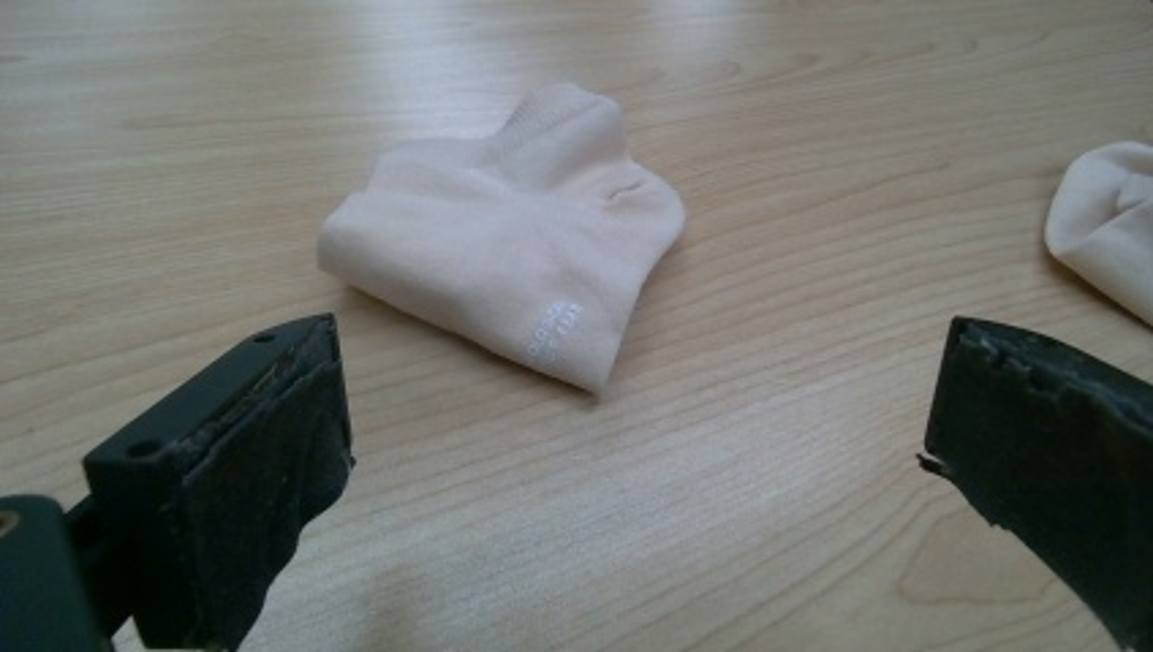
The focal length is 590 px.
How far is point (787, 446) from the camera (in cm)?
15.2
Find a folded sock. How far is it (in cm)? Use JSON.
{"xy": [509, 259], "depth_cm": 15.7}
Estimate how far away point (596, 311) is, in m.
0.15
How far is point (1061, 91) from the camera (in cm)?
30.9
